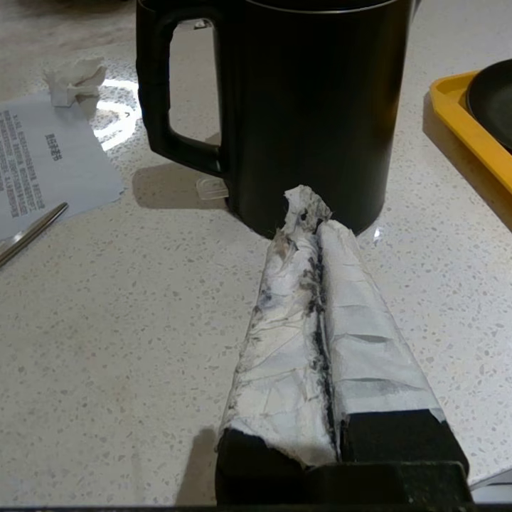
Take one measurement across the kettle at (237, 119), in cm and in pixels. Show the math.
Physical span ≈ 17.3 cm
Opposite edges: (143, 119), (396, 119)
Span in pixels = 396 - 143 = 253 px
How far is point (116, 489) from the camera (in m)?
0.263
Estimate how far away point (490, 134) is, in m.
0.414
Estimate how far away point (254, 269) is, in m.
0.359
